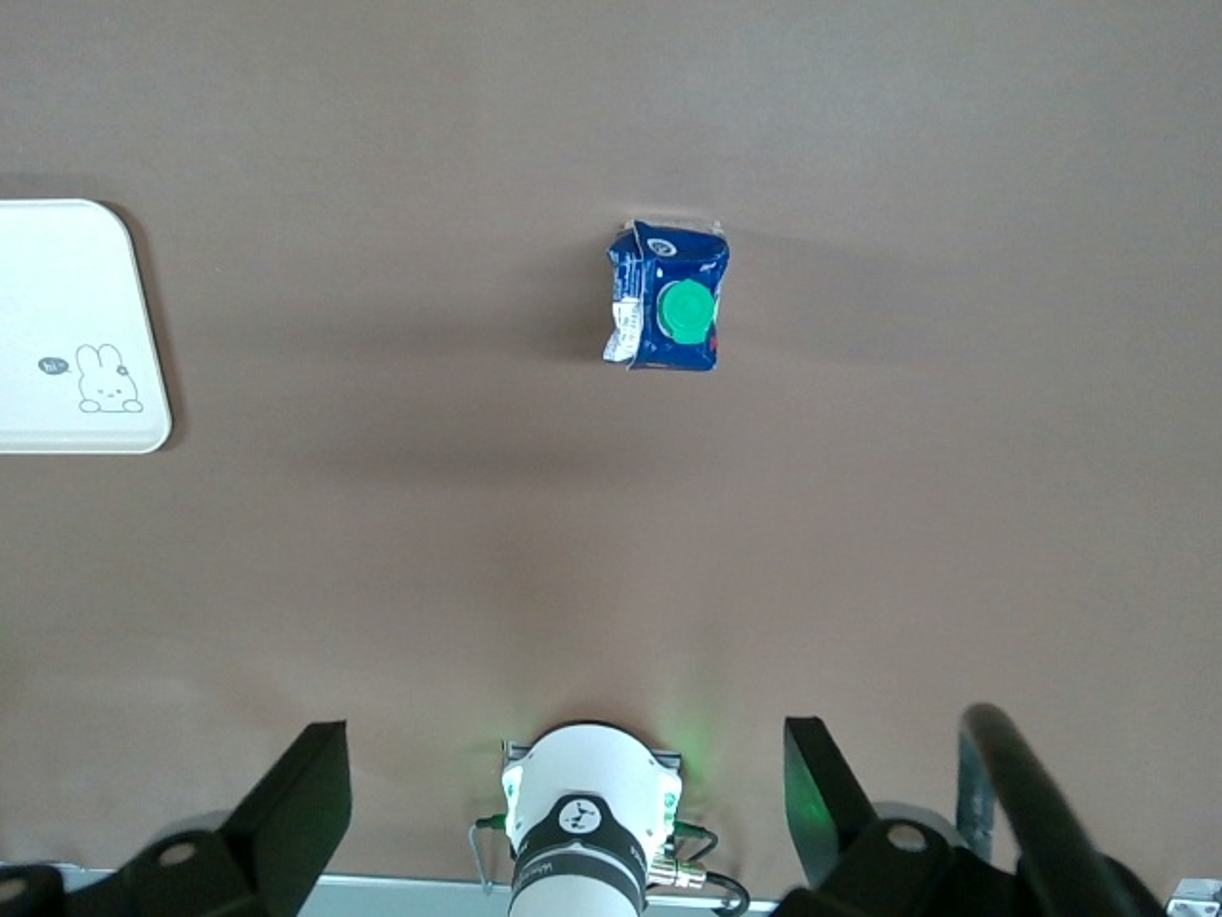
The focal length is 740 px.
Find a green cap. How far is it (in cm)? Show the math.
Pixel: (684, 304)
Opposite edges: (686, 279), (686, 344)
Span in pixels = 344 − 279 = 65 px
True span ≈ 3.5 cm
Depth = focal length × true span ÷ span in pixels = 740 × 3.5 ÷ 65 = 39.8 cm
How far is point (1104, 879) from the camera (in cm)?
9.2
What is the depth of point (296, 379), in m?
0.652
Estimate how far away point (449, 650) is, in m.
0.741
